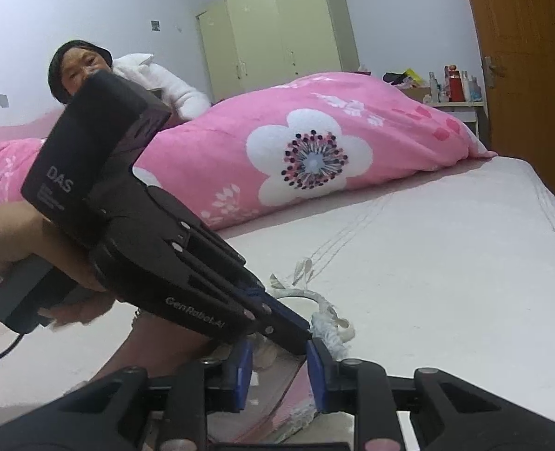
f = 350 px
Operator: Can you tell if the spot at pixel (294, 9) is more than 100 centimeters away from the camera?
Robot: Yes.
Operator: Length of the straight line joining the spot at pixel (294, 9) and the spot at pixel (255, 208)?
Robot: 190.6 centimeters.
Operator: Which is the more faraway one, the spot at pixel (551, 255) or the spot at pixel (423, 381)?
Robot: The spot at pixel (551, 255).
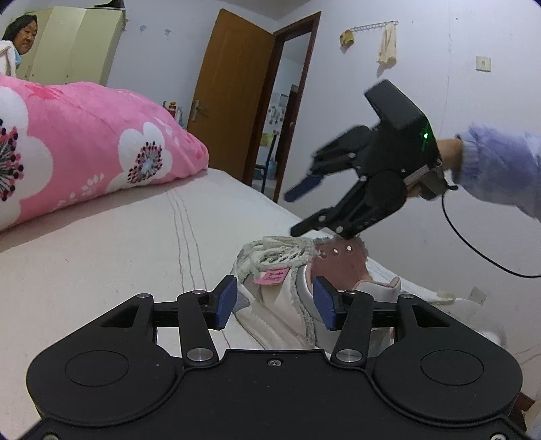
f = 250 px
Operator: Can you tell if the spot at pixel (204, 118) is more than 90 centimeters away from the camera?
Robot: Yes.
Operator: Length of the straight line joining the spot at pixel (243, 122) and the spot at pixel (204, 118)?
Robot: 48.3 centimeters.
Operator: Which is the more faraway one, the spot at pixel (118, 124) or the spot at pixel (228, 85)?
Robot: The spot at pixel (228, 85).
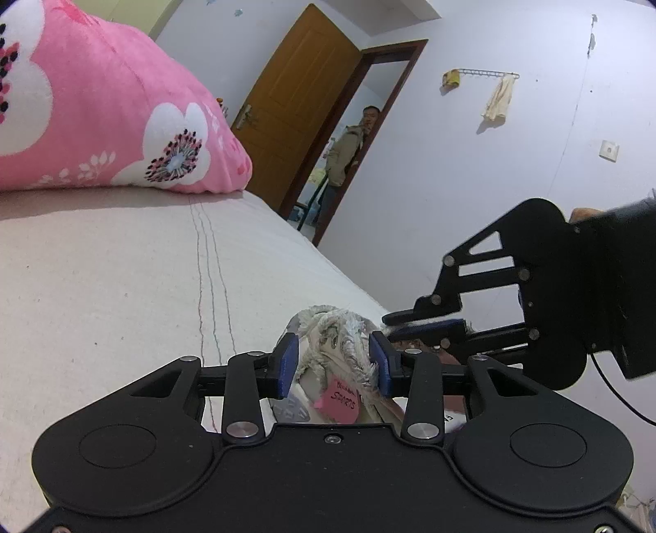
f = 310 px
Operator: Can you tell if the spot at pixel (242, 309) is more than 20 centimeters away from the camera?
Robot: Yes.
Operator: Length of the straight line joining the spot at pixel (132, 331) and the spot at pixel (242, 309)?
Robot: 15.3 centimeters.
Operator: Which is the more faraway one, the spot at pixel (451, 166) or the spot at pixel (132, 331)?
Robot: The spot at pixel (451, 166).
